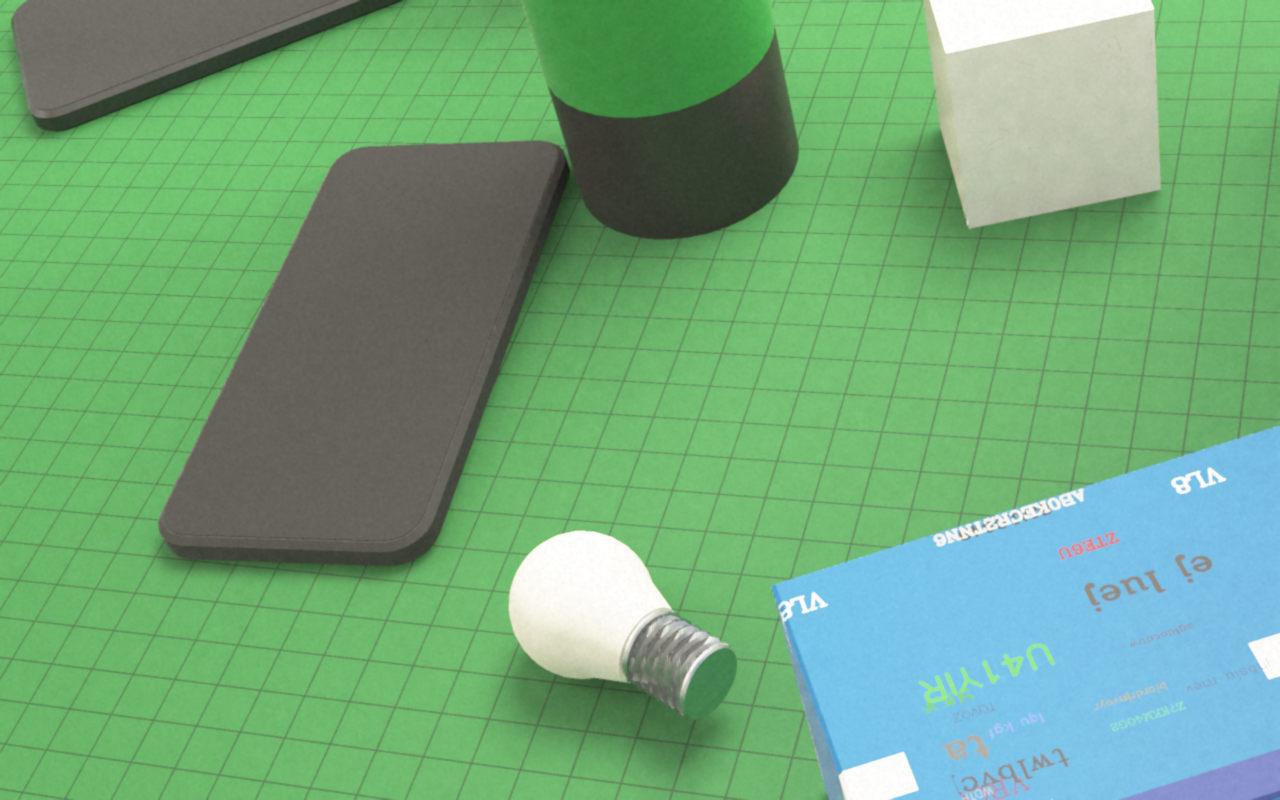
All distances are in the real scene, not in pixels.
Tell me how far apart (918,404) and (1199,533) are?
0.128 metres

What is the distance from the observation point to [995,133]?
46.5 cm

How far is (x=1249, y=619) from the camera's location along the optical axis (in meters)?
0.310

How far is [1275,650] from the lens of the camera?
30.5 centimetres

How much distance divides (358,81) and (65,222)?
3.75 inches

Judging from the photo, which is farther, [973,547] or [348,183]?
[348,183]

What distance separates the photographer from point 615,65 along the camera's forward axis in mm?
468

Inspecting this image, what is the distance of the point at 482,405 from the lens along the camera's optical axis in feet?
1.551

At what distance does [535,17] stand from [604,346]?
0.267 feet

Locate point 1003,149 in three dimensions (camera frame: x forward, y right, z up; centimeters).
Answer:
(46.8, 8.7, 6.0)

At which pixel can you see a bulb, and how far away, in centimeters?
[614, 624], 39.0 centimeters

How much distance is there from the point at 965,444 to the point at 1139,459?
0.038m

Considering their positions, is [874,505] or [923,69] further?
[923,69]

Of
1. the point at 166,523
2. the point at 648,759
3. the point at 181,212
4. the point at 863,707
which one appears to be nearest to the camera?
the point at 863,707

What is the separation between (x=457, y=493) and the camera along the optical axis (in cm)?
45.9

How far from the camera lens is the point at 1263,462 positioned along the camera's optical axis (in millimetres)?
331

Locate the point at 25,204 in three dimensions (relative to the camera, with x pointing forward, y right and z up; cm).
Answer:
(58.1, -18.2, 5.8)

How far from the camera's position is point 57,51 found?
24.51 inches
